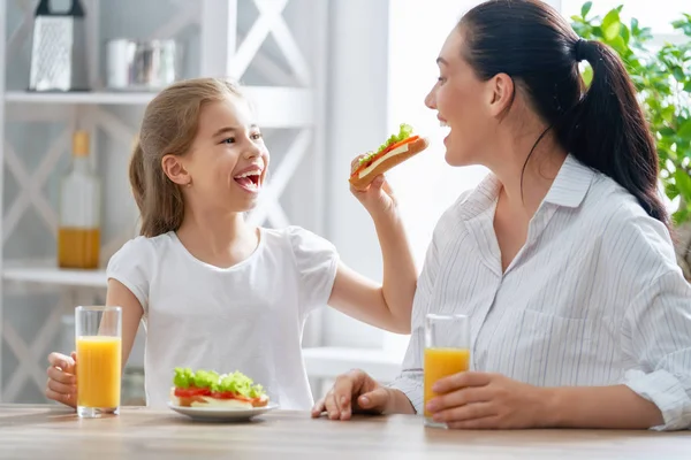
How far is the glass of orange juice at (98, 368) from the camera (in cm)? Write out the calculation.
Opposite edges: (98, 306), (97, 417)
Actual size ≈ 15.1 cm
Apparent size = √((98 - 97)² + (417 - 306)²) = 111 px
Focal length ≈ 1750 px
Distance = focal length · actual size / apparent size = 1750 · 15.1 / 111 = 238.1 cm
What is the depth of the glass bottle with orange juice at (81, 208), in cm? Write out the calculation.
Opposite edges: (79, 130), (78, 268)
Actual size ≈ 29.2 cm
Apparent size = √((79 - 78)² + (268 - 130)²) = 138 px
Distance = focal length · actual size / apparent size = 1750 · 29.2 / 138 = 370.3 cm
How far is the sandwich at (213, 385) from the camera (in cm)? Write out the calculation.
Opposite edges: (170, 390), (268, 396)
Actual size ≈ 13.3 cm
Apparent size = √((268 - 170)² + (396 - 390)²) = 98 px
Distance = focal length · actual size / apparent size = 1750 · 13.3 / 98 = 237.5 cm
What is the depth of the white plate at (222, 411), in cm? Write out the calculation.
Opposite edges: (168, 406), (276, 408)
Actual size ≈ 14.6 cm
Apparent size = √((276 - 168)² + (408 - 406)²) = 108 px
Distance = focal length · actual size / apparent size = 1750 · 14.6 / 108 = 236.6 cm
